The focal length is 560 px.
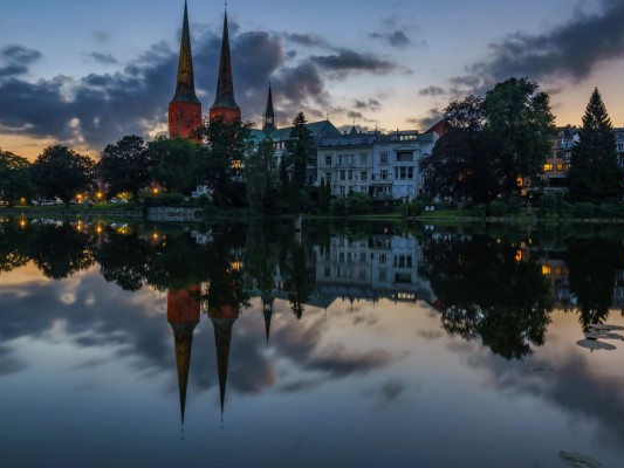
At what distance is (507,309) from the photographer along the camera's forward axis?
13.6 meters

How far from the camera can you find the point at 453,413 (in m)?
7.26

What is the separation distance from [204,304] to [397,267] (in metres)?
10.9

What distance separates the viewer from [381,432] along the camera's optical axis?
6688mm

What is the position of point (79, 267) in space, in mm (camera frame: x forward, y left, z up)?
(22015, 9224, -1322)

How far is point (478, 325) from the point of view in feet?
39.4

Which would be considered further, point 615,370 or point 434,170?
point 434,170

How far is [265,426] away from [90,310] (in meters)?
8.37

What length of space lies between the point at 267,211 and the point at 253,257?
50470mm

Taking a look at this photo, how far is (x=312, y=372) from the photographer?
891 centimetres

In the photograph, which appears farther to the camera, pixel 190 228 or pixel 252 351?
pixel 190 228

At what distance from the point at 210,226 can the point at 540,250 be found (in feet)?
111

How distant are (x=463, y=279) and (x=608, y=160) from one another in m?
64.8

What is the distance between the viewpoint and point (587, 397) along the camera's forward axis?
7.88 m

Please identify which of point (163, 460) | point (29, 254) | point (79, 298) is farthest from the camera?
point (29, 254)

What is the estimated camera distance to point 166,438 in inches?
253

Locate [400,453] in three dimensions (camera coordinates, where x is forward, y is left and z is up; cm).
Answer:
(615, -98, -242)

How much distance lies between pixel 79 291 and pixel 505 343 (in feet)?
39.1

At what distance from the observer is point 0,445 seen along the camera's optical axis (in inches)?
242

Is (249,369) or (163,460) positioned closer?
(163,460)

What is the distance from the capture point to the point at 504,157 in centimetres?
6731

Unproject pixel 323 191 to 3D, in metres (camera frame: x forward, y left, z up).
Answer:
(76.63, -1.61, 5.87)

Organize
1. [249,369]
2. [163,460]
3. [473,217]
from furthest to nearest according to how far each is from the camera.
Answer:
[473,217] → [249,369] → [163,460]
